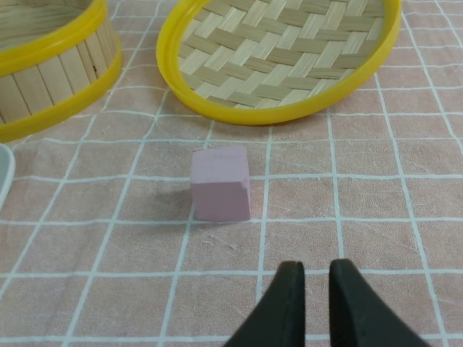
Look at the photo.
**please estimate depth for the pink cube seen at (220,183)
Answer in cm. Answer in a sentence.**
The camera sees the pink cube seen at (220,183) at a depth of 26.2 centimetres.

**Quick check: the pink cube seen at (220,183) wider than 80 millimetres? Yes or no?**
No

